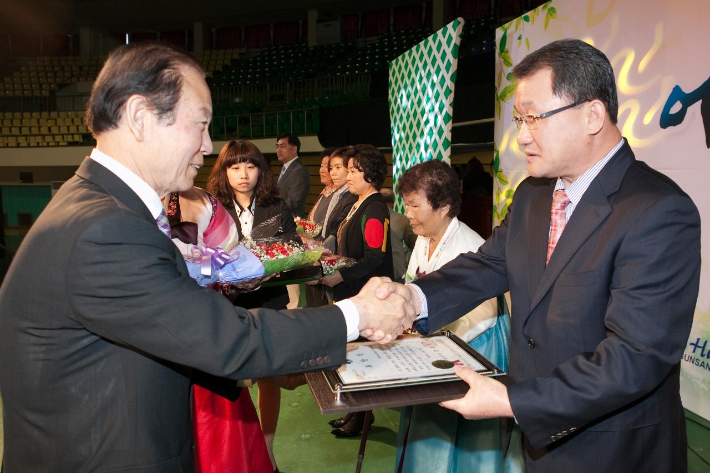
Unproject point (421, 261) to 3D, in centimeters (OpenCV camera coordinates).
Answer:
(33, 13, 270)

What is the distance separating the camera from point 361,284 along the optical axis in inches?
143

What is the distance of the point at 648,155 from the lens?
124 inches

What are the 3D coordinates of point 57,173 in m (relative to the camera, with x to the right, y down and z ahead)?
(-9.31, -1.98, 16.77)

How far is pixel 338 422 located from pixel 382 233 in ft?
4.10

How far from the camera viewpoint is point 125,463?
114 centimetres

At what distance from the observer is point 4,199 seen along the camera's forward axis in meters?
14.7

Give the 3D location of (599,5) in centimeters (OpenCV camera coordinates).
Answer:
(152, -144, 333)

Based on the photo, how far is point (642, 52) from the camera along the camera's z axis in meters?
3.11

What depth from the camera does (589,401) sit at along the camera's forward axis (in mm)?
1287

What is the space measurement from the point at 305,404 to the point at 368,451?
33.4 inches

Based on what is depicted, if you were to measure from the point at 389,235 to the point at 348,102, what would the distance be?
9.66 m

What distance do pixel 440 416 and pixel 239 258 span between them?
1.08 metres

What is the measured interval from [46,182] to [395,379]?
18.0 meters

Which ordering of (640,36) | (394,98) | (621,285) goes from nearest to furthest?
(621,285) < (640,36) < (394,98)

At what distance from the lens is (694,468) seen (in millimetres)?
2760

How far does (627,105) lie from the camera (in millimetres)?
3281

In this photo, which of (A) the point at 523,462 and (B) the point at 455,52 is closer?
(A) the point at 523,462

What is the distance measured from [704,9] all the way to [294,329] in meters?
2.80

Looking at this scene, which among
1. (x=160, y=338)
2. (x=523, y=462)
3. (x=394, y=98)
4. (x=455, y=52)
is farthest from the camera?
(x=394, y=98)

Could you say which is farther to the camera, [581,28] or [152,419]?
[581,28]

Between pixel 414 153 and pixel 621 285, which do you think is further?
pixel 414 153

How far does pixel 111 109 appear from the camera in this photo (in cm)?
118
